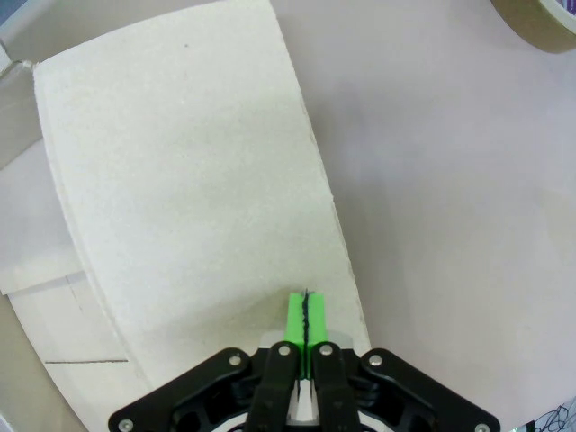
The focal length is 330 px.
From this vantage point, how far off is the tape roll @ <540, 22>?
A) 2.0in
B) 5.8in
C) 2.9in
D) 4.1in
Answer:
B
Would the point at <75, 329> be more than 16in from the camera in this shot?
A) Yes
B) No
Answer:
B
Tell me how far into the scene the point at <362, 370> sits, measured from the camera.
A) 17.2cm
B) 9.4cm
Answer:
B
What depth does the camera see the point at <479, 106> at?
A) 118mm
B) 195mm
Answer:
B
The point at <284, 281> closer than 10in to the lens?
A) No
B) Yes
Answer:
B
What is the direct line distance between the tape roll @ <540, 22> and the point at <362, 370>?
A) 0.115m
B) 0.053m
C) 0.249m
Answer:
C
